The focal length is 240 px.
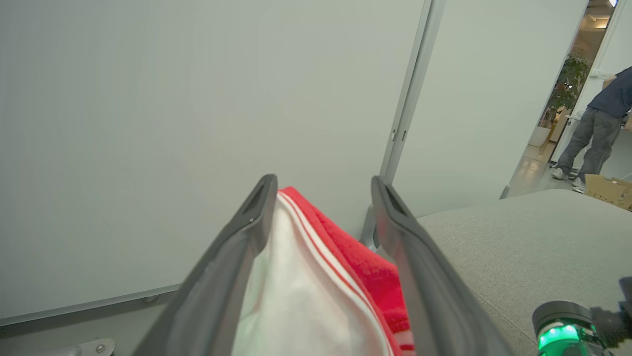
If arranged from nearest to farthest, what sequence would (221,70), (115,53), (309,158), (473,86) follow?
1. (115,53)
2. (221,70)
3. (309,158)
4. (473,86)

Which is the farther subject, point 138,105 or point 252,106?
point 252,106

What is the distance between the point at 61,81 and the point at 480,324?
0.548 meters

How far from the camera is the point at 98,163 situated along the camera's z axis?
16.26 inches

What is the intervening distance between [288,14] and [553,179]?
10.411 feet

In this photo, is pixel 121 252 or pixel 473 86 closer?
pixel 121 252

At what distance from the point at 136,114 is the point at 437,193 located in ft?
3.379

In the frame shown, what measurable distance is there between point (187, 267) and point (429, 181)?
2.833 ft

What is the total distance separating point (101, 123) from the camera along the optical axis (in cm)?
39.4

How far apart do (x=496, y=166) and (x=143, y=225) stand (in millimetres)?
1420

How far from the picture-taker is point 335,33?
0.536 metres

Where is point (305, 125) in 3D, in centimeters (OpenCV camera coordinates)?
(-2.6, -10.8, 58.9)

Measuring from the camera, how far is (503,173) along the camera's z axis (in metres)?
1.224

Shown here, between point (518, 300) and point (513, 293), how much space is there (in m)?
0.012

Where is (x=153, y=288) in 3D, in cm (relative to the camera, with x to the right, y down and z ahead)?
(-39.1, 28.6, 55.9)

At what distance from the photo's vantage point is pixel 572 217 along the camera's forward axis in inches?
25.61

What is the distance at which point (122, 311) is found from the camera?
567 millimetres

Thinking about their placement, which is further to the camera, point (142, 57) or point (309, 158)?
point (309, 158)

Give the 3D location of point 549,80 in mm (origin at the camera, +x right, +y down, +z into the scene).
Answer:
(1099, -422, 1086)

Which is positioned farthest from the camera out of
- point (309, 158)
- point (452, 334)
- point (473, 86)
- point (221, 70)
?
point (473, 86)

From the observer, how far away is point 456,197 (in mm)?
1095

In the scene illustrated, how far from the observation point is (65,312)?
0.480 meters

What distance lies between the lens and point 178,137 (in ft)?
1.517
